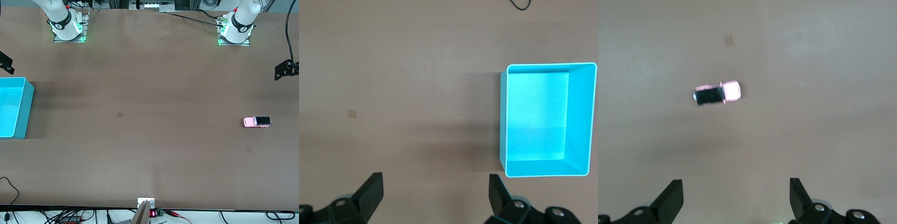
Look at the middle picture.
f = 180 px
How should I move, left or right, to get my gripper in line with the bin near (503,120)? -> right
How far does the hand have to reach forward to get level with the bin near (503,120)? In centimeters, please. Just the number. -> 37.7
